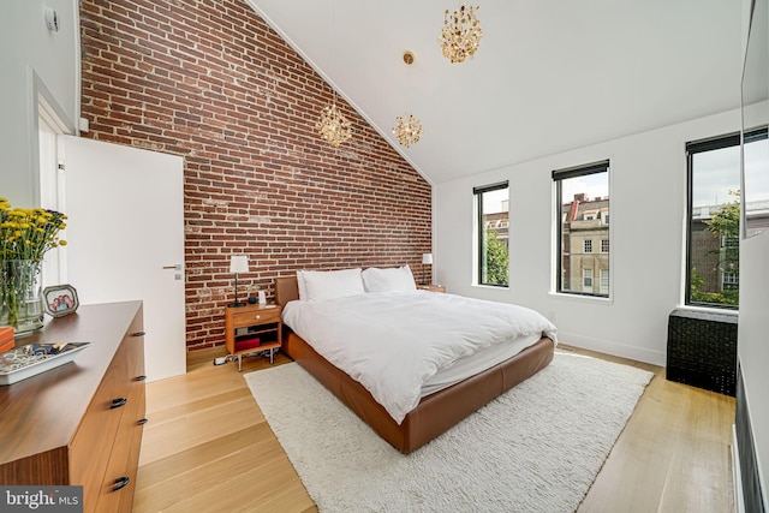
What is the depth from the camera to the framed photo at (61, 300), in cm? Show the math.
Edges: (43, 300), (79, 300)
Physical size across the view ≈ 16.4 cm
Size in the image = 79 - 43 = 36 px
Focal length ≈ 290 px
Depth = focal length * physical size / size in the image = 290 * 16.4 / 36 = 132.1 cm
